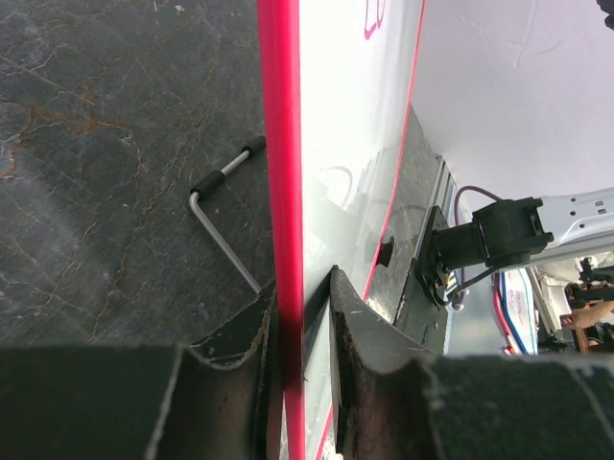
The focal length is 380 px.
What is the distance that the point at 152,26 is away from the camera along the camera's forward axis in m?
0.248

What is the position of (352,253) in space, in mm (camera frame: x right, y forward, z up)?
(21, 197, -12)

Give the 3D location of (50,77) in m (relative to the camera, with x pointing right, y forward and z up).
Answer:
(-0.131, 0.186, 0.077)

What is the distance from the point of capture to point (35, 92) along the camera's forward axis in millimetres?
178

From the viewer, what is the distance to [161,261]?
0.207 m

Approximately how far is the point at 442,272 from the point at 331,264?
1.489 feet

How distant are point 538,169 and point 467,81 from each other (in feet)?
0.779

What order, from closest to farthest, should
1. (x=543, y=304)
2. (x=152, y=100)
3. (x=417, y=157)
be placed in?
1. (x=152, y=100)
2. (x=417, y=157)
3. (x=543, y=304)

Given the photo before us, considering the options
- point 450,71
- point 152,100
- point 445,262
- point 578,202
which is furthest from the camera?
point 450,71

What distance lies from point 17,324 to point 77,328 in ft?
0.072

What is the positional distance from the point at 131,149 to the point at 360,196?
0.431 ft

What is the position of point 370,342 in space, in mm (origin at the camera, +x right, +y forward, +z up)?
(12, 80, -24)

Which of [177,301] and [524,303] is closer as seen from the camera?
[177,301]

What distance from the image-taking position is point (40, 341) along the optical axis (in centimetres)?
15.3

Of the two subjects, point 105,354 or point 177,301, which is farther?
point 177,301

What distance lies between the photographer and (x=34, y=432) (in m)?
0.029

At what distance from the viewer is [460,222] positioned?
76.7 centimetres

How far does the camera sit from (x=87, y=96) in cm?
19.9

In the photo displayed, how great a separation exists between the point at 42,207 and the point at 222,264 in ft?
0.336

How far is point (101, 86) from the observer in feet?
0.679

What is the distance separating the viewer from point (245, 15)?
344 millimetres

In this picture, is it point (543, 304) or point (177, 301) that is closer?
point (177, 301)

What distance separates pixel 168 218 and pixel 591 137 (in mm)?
791
